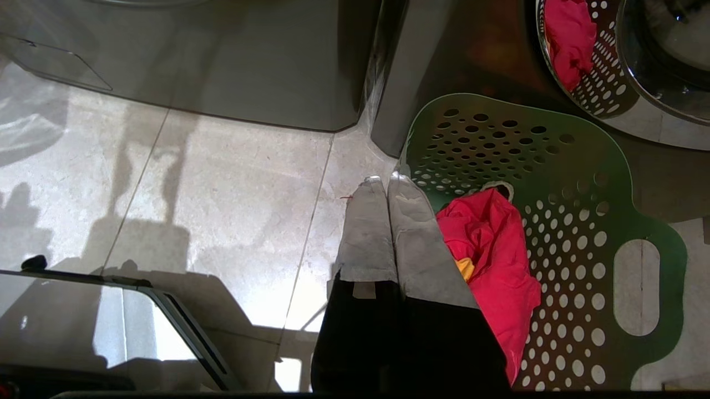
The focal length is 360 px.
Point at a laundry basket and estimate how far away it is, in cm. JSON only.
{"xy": [555, 165], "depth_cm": 50.9}
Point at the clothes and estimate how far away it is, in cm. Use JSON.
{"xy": [493, 261], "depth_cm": 49.2}
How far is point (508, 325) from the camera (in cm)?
48.1
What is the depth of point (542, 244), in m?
0.54
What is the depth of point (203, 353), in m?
0.41
